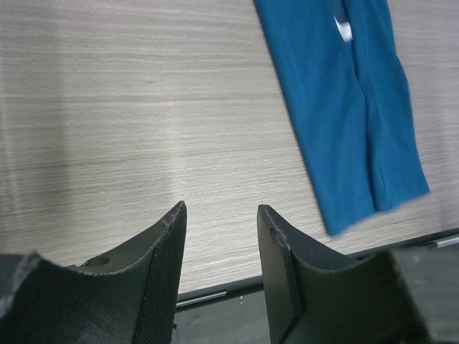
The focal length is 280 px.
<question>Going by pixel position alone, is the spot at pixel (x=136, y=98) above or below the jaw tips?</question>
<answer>above</answer>
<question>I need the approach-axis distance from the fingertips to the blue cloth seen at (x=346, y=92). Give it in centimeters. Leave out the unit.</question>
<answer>26.4</answer>
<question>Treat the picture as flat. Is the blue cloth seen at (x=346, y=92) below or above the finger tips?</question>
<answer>above</answer>
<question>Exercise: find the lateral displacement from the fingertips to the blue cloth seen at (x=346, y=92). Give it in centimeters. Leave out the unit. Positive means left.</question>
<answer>-17.3</answer>
